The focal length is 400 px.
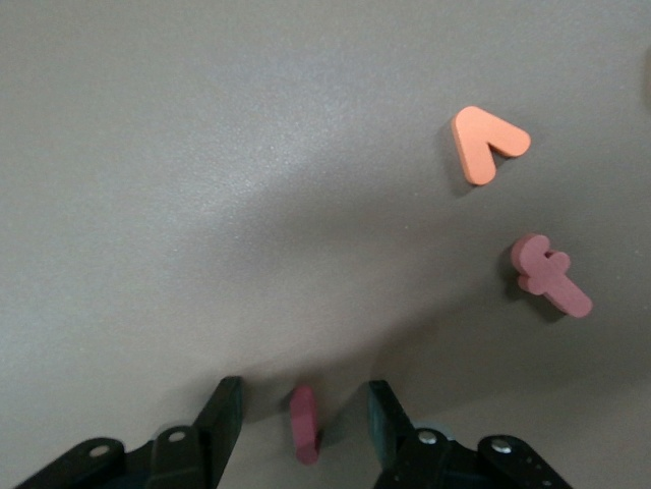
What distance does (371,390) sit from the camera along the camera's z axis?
5.76 inches

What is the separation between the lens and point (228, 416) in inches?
5.50

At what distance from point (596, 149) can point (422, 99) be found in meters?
0.06

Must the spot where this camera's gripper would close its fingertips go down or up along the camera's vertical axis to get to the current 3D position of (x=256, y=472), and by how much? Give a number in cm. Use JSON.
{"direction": "down", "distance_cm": 2.8}

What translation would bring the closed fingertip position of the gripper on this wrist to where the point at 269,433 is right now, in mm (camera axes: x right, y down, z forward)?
(-13, 11, -8)

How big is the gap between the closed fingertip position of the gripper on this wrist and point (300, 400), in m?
0.02

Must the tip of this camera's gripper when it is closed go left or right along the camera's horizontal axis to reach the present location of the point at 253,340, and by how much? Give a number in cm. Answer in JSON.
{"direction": "left", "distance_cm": 1.8}

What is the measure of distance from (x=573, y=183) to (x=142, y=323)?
166mm

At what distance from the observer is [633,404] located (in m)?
0.15

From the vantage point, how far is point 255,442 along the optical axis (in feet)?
0.51

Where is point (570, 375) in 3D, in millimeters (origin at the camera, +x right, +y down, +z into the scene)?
(90, 47, 146)

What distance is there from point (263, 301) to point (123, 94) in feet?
0.29

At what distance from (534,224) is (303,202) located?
82 millimetres

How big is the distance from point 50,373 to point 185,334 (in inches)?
2.33

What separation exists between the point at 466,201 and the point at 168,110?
0.11 meters

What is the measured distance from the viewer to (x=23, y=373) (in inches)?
6.19

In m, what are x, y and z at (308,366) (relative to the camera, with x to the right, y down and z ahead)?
(-0.008, 0.045, 0.151)

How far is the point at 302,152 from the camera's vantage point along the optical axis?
0.14 meters

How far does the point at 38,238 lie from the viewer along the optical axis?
149 mm

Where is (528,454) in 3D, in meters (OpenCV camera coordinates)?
(0.053, 0.055, 0.104)

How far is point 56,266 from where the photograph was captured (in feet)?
0.49

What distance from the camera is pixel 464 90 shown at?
13.4 centimetres
